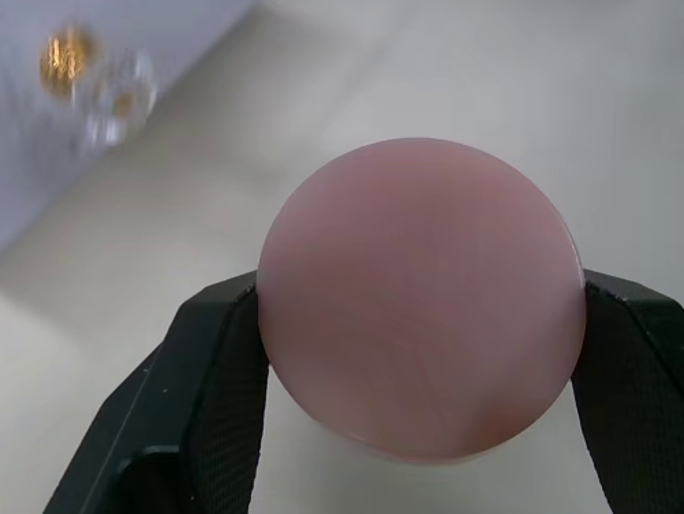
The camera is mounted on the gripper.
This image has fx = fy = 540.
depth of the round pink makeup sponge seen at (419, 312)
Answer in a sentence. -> In camera coordinates, the round pink makeup sponge seen at (419, 312) has a depth of 77 millimetres.
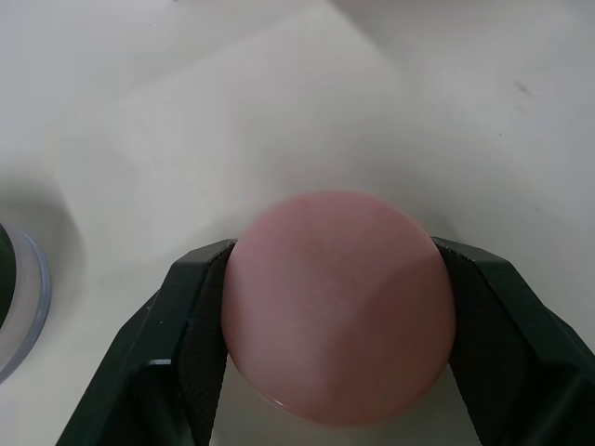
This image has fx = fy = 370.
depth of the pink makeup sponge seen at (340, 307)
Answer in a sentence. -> In camera coordinates, the pink makeup sponge seen at (340, 307) has a depth of 74 millimetres.
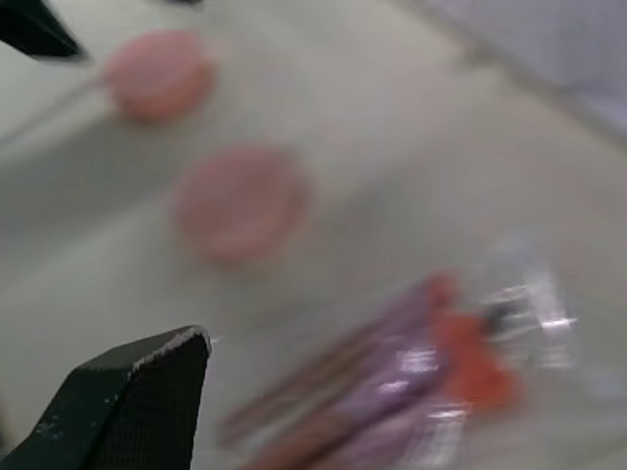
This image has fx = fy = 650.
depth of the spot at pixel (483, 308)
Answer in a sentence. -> In camera coordinates, the spot at pixel (483, 308) has a depth of 232 millimetres.
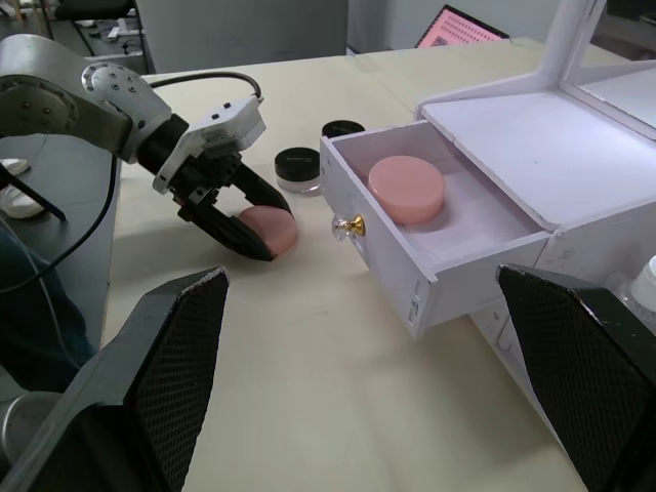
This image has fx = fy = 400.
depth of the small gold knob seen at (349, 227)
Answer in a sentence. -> In camera coordinates, the small gold knob seen at (349, 227) has a depth of 246 millimetres.
